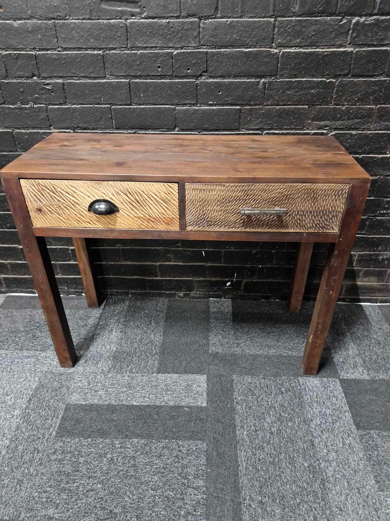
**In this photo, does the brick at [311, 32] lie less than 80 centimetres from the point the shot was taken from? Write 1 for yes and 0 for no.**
0

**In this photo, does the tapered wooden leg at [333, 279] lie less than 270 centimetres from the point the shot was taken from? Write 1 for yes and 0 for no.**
1

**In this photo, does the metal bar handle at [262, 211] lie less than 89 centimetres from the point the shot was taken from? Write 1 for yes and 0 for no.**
0

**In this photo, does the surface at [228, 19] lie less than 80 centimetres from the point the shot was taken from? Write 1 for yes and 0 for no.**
0

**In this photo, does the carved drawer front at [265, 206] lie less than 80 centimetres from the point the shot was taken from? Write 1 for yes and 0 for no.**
0

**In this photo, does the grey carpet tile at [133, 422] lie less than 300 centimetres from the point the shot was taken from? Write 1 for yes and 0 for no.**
1

